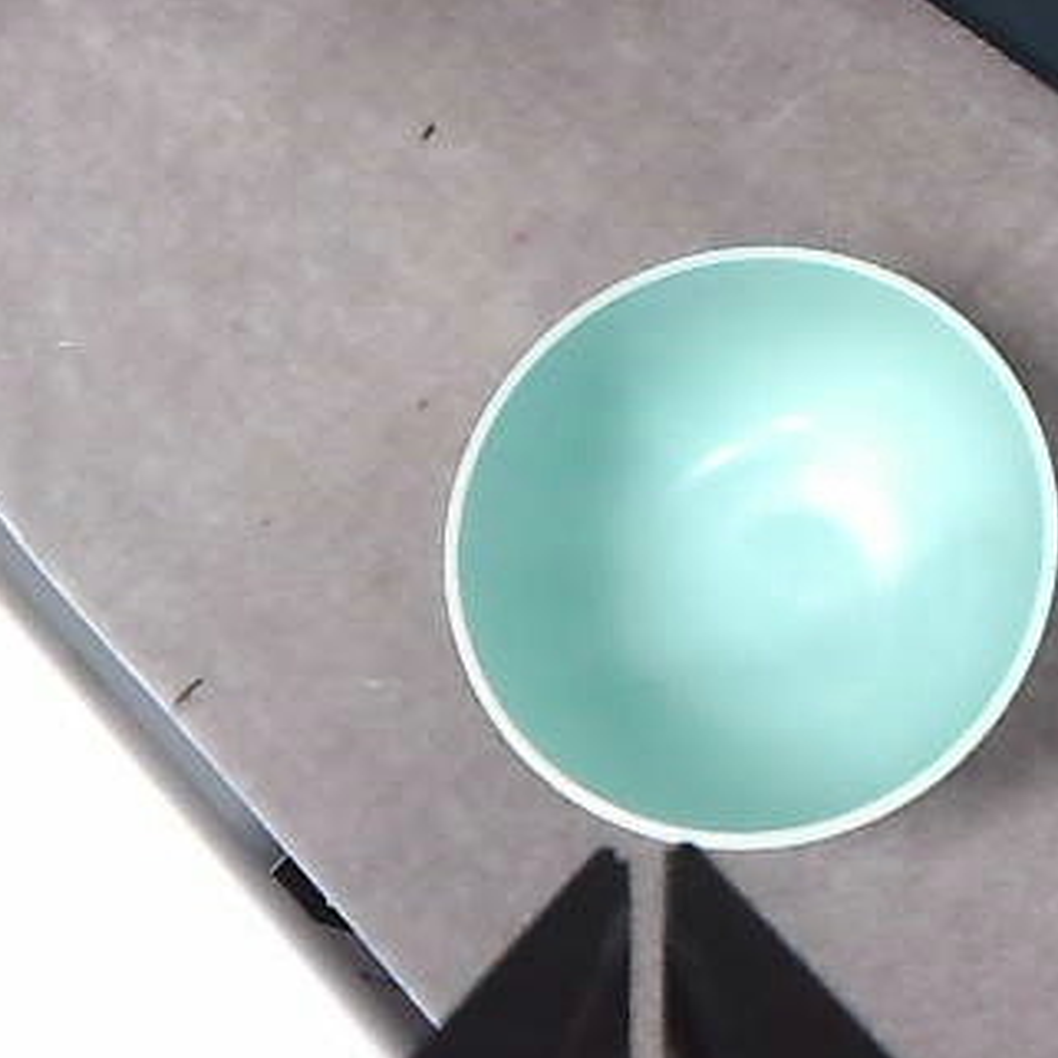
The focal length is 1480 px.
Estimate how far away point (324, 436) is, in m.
0.376
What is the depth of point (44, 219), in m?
0.418
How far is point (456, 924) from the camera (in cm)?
33.5
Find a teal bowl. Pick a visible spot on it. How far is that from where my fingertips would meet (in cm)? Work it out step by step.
Where the fingertips would meet: at (651, 896), depth ~ 12.3 cm
Teal bowl: at (756, 512), depth ~ 33.3 cm
Forward = object depth - fingertip depth = 33.3 - 12.3 = 21.0 cm
Right of the fingertips ~ 2.5 cm
Down from the fingertips ~ -3.6 cm
Distance = sqrt(forward**2 + right**2 + down**2) = sqrt(21.0**2 + 2.5**2 + (-3.6)**2) = 21.5 cm
